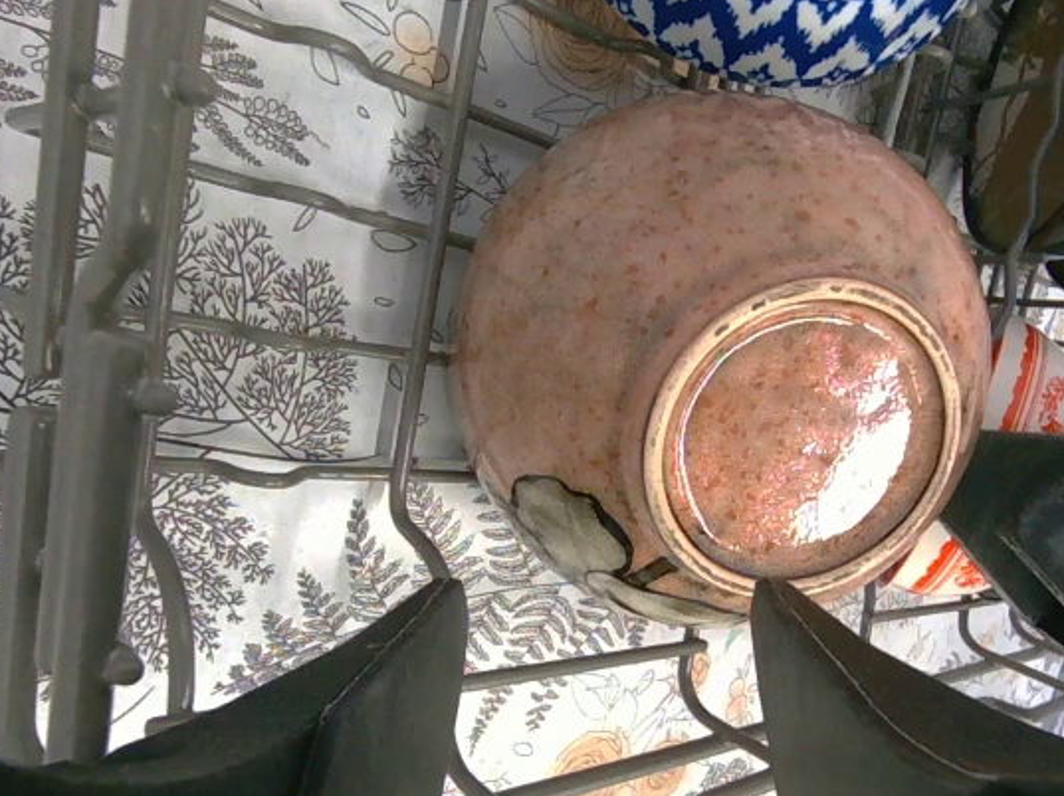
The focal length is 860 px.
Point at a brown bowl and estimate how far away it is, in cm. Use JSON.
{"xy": [722, 347], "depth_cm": 15.4}
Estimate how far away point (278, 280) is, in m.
0.182
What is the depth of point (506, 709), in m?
0.259
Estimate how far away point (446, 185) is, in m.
0.199
